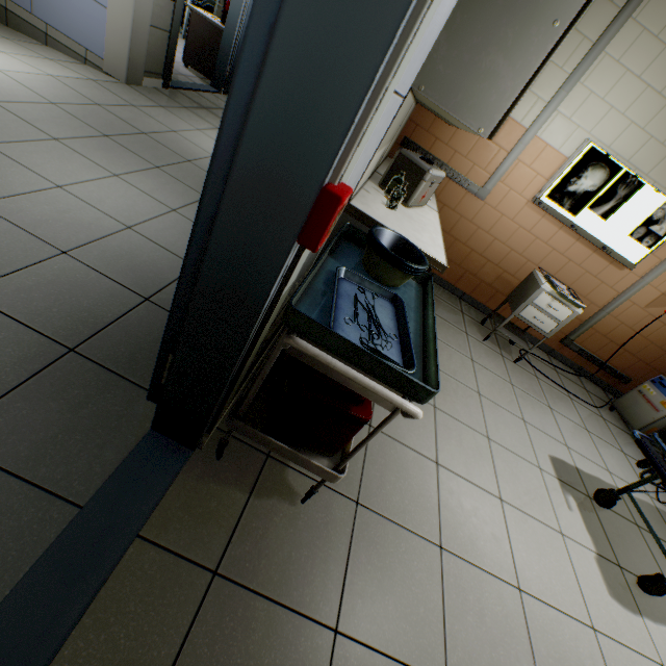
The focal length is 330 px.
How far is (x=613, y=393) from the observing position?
4770mm

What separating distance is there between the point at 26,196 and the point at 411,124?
11.3 feet

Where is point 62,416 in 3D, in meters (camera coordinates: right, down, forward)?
(-1.05, 0.32, 1.29)

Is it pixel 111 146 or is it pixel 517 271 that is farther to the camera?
pixel 517 271

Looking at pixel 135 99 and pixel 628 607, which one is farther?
pixel 135 99

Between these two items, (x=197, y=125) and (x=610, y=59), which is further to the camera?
(x=197, y=125)

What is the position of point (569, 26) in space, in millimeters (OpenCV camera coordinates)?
(874, -1132, 1229)

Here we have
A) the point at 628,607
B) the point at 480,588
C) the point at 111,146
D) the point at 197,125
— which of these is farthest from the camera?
the point at 197,125

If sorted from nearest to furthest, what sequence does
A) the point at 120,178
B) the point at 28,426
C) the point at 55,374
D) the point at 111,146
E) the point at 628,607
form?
the point at 28,426 < the point at 55,374 < the point at 628,607 < the point at 120,178 < the point at 111,146

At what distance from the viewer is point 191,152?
362 cm

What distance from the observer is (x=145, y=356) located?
164cm

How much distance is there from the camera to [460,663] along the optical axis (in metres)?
1.36

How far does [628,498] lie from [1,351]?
448cm

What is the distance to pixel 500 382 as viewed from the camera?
333cm

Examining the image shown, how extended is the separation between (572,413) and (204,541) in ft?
13.0

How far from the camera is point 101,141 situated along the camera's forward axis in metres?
2.87

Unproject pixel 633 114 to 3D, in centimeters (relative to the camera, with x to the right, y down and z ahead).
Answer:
(286, -208, 318)

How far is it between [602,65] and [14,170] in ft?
15.7

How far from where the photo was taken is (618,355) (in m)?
4.47

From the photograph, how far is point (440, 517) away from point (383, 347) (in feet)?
4.07

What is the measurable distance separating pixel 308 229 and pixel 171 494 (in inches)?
45.4

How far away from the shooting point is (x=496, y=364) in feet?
11.8

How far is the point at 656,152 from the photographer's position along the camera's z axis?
3.28 meters
